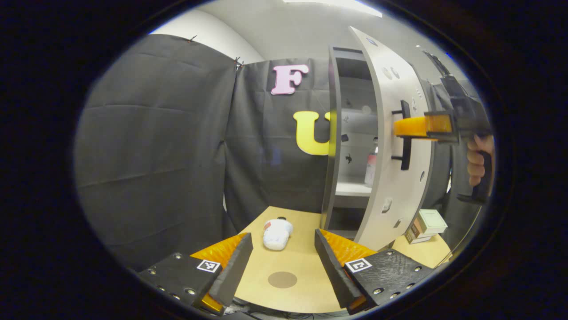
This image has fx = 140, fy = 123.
What is the distance between the camera and pixel (349, 110)? Tell me briefly.

The camera is separated from pixel (349, 110) by 27 centimetres.

What is the distance between the camera and pixel (364, 91)? Tell me briefly.

The camera is separated from pixel (364, 91) by 25 centimetres.

What is the distance between the camera and pixel (355, 99)? Tell me briefly.

The camera is separated from pixel (355, 99) by 26 centimetres.

What is the distance between the camera and pixel (363, 81)? Tell me briefly.

The camera is separated from pixel (363, 81) by 24 centimetres.

What is the distance between the camera and pixel (345, 81)? Tell me briefly.

The camera is separated from pixel (345, 81) by 26 centimetres.

What is the distance between the camera and pixel (354, 102)? Tell me briefly.

The camera is separated from pixel (354, 102) by 26 centimetres.

dist pixel (364, 91) to pixel (360, 250)? Tell me briefly.

From pixel (364, 91) to pixel (360, 250) it is 34 centimetres.

